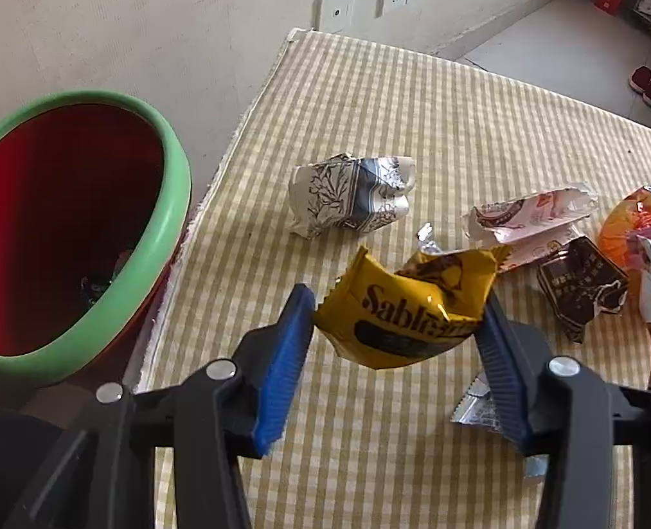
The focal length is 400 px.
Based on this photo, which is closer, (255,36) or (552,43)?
(255,36)

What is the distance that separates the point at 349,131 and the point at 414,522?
279 mm

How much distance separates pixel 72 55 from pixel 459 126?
1.377 feet

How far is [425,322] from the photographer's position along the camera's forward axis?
4.08 inches

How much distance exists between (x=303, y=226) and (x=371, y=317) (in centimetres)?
13.5

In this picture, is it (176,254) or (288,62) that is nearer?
(176,254)

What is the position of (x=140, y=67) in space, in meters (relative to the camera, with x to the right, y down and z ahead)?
(-0.242, -0.228, 0.413)

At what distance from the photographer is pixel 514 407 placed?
0.07m

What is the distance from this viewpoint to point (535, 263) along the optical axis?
25.4 cm

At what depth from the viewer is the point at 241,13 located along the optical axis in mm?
461

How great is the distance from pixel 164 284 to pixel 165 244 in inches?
1.07

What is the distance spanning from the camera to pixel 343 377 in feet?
0.72

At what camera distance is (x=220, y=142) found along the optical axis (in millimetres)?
625

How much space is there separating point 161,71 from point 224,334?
386 mm

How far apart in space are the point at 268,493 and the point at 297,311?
0.456 ft

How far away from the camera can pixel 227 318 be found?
0.766 ft

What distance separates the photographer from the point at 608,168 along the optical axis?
11.80 inches

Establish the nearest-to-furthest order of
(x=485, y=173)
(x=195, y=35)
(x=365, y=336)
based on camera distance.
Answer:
(x=365, y=336) → (x=485, y=173) → (x=195, y=35)

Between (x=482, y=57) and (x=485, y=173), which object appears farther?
(x=482, y=57)

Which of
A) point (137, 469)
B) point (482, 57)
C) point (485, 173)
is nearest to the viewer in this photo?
point (137, 469)

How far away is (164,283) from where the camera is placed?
9.16 inches

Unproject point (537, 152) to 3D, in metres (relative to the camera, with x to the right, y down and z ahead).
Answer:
(0.187, -0.095, 0.304)

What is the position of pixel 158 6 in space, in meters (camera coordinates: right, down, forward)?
(-0.213, -0.286, 0.365)
